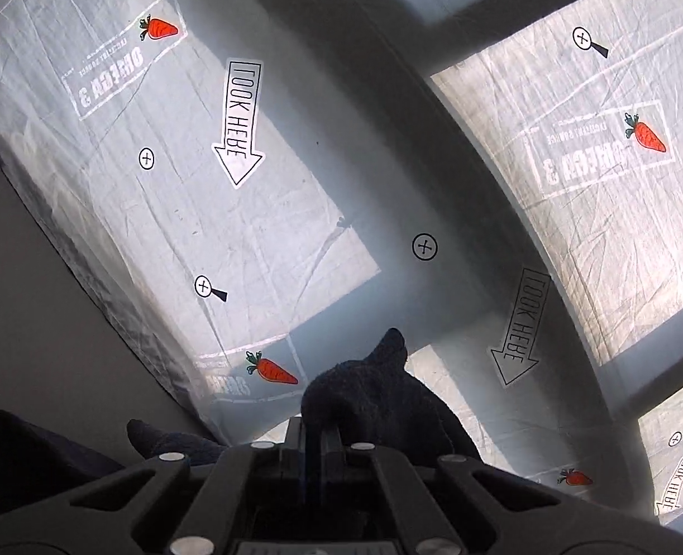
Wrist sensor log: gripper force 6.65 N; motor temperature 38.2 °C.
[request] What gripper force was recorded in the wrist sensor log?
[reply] 6.65 N
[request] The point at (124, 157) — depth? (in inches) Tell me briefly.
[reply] The camera sees the point at (124, 157) at a depth of 19.4 in.
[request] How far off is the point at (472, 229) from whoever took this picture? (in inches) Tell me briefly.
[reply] Seen from the camera, the point at (472, 229) lies at a depth of 17.5 in.
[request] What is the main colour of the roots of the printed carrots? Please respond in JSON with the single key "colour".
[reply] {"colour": "orange-red"}
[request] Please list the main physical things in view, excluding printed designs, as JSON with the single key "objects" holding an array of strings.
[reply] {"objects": ["crinkled translucent printed sheet", "black gripper", "dark fuzzy fabric item"]}
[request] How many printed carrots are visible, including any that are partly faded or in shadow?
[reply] Four carrots
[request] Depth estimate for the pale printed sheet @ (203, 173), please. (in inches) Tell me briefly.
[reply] The estimated depth of the pale printed sheet @ (203, 173) from the camera is 18.8 in.
